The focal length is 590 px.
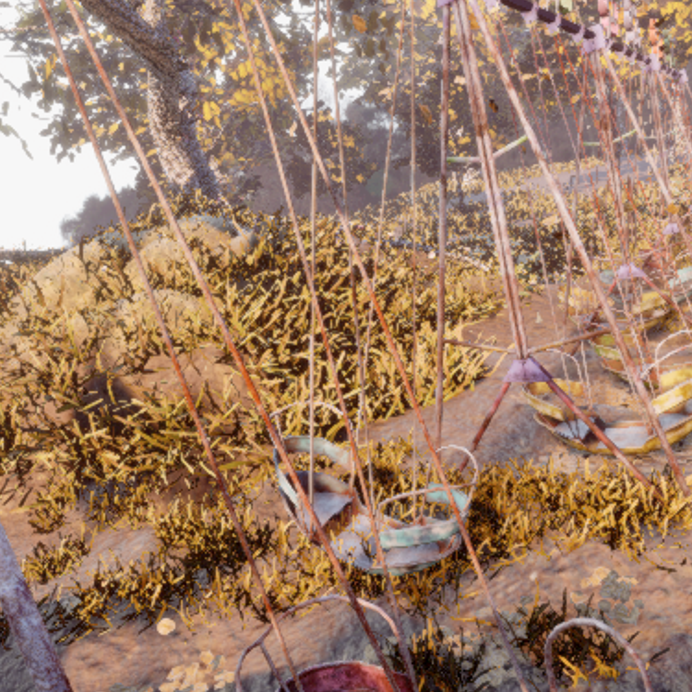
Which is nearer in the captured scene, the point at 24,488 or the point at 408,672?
the point at 408,672

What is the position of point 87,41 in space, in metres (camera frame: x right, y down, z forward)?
(-1.12, -1.32, 2.45)

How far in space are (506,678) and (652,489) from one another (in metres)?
2.58

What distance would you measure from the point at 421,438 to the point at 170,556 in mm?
4518

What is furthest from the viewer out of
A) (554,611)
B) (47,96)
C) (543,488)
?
(47,96)

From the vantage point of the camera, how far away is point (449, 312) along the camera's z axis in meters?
16.2

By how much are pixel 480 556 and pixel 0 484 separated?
29.4 feet

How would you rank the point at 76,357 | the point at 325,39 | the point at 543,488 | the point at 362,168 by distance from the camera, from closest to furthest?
the point at 543,488, the point at 76,357, the point at 325,39, the point at 362,168

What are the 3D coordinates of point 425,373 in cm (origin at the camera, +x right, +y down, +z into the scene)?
(163, 54, 1248)

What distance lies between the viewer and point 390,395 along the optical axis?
11710 mm

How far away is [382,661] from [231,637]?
425 centimetres

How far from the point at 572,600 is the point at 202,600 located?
396cm

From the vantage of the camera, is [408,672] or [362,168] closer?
[408,672]

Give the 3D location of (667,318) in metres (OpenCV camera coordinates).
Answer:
(7.53, -0.69, 14.18)

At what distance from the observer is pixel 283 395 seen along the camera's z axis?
36.5ft

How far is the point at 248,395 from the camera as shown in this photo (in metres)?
11.2

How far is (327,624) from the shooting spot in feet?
20.7

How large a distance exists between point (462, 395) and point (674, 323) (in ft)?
19.7

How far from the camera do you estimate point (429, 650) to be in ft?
17.6

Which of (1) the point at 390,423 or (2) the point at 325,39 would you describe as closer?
(1) the point at 390,423

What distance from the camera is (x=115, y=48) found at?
38519 millimetres

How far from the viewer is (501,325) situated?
56.2 feet

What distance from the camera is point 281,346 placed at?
11.3 metres
